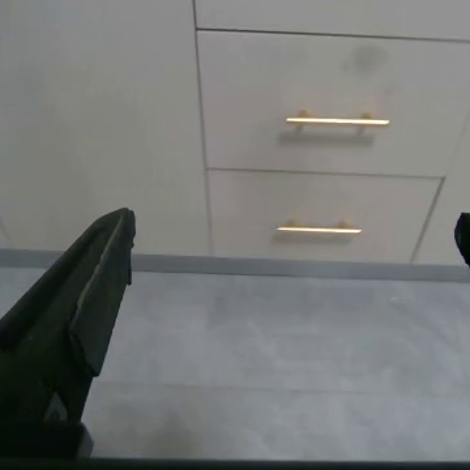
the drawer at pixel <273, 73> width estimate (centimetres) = 21
